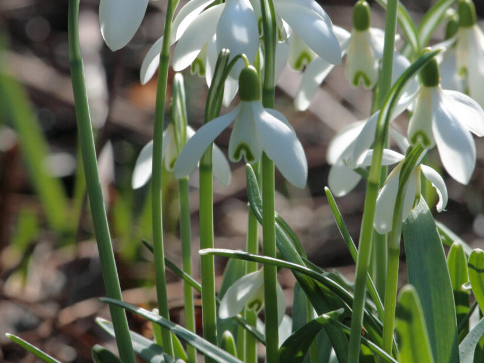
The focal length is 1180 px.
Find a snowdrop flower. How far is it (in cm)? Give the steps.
Pixel: (242, 24)
Endpoints: (154, 44), (323, 10)
Span in pixels = sqrt((323 - 154)^2 + (44 - 10)^2) = 172 px
Physical span ≈ 2.9 cm
Distance = focal length * physical span / span in pixels = 1180 * 2.9 / 172 = 19.9 cm
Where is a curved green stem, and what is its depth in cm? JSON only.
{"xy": [86, 119], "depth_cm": 19.8}
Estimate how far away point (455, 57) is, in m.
0.26
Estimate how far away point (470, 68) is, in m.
0.25
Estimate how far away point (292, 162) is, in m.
0.19
